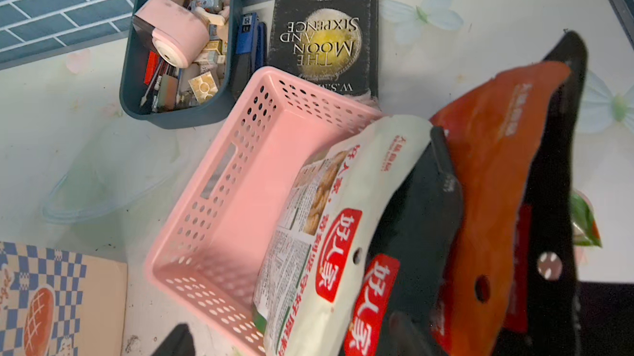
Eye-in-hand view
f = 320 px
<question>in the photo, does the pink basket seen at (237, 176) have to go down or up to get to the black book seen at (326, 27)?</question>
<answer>Up</answer>
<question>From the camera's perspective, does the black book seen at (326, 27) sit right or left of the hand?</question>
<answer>Right</answer>
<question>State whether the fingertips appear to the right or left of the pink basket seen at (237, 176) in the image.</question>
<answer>Right</answer>
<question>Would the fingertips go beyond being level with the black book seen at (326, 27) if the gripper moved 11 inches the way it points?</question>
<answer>No</answer>
